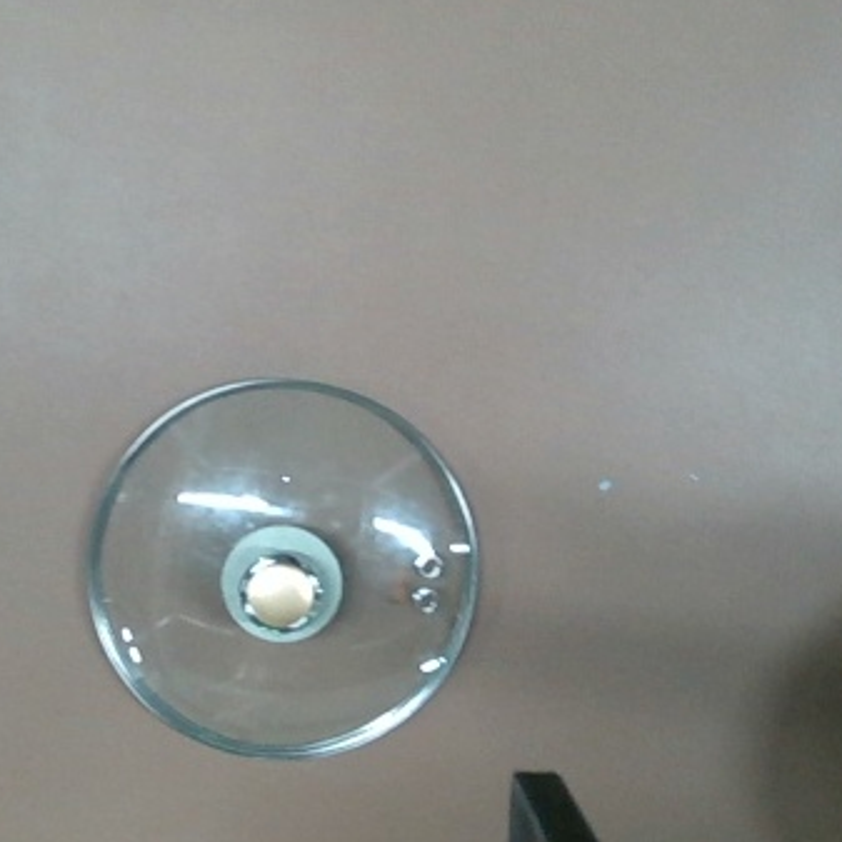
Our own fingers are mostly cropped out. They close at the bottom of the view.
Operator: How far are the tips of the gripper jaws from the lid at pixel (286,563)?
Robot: 39.0 centimeters
